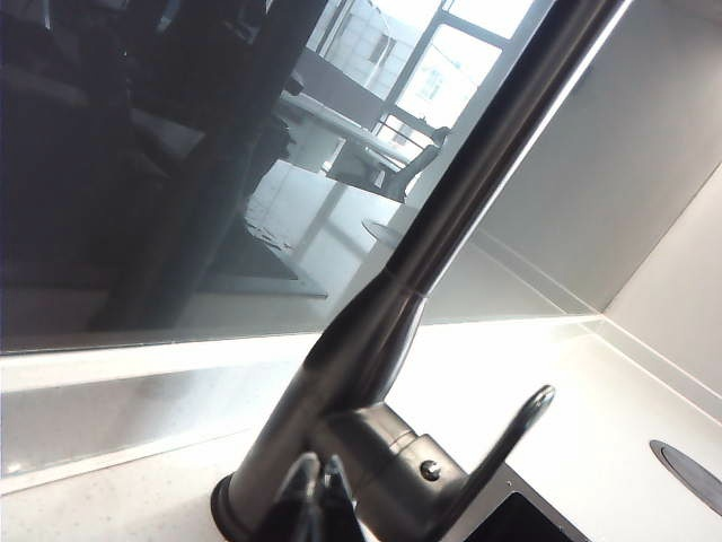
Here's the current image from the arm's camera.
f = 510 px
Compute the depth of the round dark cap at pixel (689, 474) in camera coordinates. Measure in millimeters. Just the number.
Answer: 669
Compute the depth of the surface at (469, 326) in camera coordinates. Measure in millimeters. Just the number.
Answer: 592
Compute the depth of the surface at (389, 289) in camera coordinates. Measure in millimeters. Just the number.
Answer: 213
